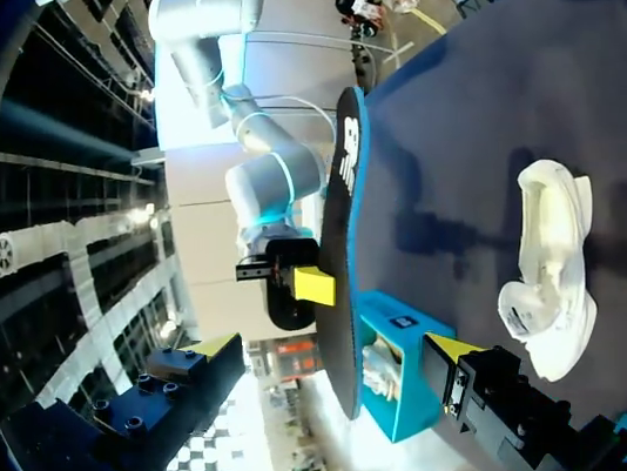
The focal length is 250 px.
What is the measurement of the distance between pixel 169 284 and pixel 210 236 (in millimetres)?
6170

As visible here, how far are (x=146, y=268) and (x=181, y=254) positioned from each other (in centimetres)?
558.6

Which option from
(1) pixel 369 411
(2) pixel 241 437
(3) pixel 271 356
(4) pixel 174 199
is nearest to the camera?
(1) pixel 369 411

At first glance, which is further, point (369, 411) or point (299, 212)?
point (299, 212)

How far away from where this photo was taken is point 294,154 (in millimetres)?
426

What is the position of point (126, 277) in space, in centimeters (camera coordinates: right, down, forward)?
(-497.4, 104.8, 512.0)

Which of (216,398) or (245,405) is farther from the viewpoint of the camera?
(245,405)

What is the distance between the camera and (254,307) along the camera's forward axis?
7.767ft

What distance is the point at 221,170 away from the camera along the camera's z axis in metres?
1.93

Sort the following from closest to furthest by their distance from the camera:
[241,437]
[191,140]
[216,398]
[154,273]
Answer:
[216,398] → [191,140] → [241,437] → [154,273]

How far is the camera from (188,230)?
2005 mm

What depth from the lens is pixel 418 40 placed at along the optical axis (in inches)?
50.90

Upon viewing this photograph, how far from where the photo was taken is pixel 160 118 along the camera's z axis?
1333 millimetres

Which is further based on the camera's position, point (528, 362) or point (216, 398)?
point (528, 362)

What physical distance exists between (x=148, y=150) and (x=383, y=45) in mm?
6001

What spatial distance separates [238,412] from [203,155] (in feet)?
21.39

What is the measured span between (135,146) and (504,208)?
7.54 m

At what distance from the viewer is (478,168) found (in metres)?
0.36

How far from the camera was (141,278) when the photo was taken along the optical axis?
5499 millimetres

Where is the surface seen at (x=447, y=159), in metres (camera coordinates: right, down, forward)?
(0.268, -0.157, 0.432)

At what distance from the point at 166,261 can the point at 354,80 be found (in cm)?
698.9

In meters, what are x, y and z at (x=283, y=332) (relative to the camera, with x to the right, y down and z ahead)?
(-0.337, 1.049, 2.535)

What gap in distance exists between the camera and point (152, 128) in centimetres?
567.7
